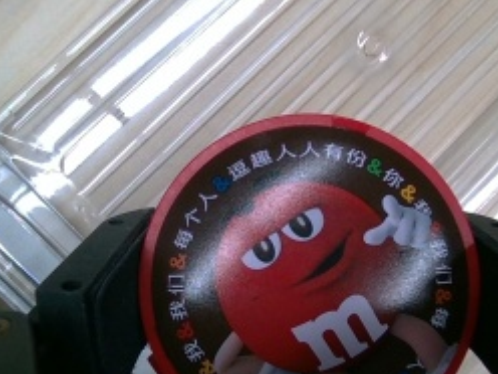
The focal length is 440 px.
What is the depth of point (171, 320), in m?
0.079
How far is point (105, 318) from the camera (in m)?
0.071
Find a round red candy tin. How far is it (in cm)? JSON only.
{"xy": [310, 258], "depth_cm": 7.6}
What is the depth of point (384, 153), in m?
0.078
